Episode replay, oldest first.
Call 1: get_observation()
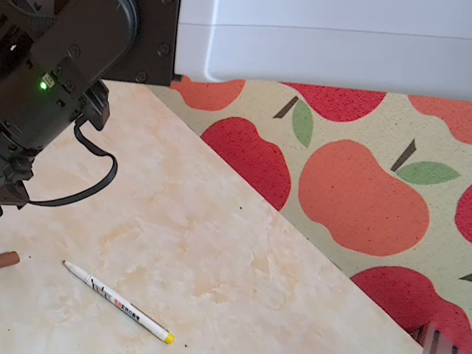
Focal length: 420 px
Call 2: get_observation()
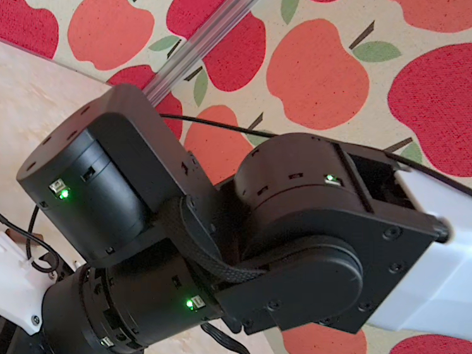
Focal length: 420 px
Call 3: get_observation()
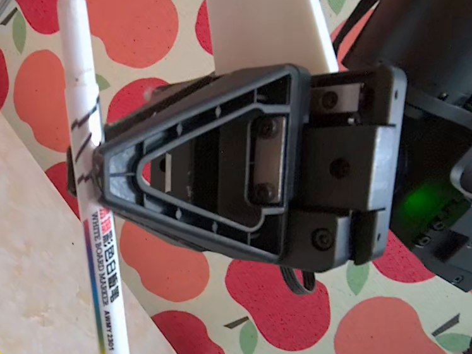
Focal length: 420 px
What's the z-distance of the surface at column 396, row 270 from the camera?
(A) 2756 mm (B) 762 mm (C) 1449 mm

B

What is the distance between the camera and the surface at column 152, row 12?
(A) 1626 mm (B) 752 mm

B

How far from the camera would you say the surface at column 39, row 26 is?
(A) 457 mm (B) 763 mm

B

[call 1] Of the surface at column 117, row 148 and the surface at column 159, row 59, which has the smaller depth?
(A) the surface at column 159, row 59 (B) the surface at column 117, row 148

A

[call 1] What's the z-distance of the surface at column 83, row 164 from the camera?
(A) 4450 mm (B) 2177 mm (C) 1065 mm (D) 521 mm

D

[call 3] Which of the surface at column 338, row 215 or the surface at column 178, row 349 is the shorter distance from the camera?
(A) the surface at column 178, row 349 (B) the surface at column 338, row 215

B

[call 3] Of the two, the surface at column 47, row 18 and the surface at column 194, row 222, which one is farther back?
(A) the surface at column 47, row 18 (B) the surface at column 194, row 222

A

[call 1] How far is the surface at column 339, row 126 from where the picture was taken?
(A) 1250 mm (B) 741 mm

B

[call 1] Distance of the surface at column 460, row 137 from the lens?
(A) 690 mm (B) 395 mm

A

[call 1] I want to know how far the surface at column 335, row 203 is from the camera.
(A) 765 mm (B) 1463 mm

A

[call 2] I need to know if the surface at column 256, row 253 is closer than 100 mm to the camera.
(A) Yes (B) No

B

